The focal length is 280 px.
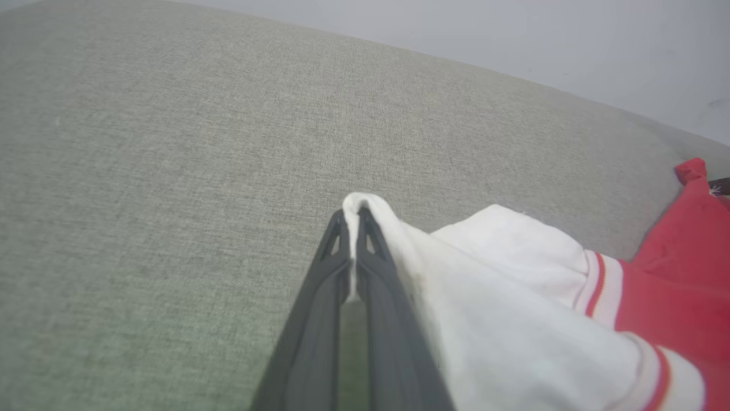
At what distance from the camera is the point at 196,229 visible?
11.9 cm

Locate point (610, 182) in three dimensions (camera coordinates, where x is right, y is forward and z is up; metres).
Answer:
(0.185, 0.209, 0.017)

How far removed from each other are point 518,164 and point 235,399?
0.20 metres

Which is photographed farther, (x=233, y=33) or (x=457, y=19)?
(x=457, y=19)

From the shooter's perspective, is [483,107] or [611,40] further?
[611,40]

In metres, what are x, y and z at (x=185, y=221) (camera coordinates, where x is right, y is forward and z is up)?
(-0.078, 0.121, -0.007)

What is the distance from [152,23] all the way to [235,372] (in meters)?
0.30

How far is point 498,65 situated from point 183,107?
0.54 metres

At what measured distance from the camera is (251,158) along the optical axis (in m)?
0.15

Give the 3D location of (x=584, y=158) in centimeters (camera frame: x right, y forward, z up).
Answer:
(17.6, 22.4, 3.8)

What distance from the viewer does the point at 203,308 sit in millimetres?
103

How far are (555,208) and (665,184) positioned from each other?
0.14 meters

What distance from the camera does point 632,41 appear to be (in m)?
0.47

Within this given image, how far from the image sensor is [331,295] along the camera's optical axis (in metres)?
0.07

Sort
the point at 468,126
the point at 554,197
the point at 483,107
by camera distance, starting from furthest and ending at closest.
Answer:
the point at 483,107, the point at 468,126, the point at 554,197

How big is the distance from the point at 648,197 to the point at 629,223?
5.1 centimetres

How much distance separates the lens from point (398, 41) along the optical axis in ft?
1.59

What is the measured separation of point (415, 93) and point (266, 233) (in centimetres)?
17.8

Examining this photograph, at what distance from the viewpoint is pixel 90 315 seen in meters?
0.09

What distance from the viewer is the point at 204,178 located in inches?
5.36

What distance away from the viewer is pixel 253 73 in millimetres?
207

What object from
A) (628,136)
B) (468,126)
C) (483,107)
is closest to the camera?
(468,126)

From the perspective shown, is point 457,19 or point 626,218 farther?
point 457,19
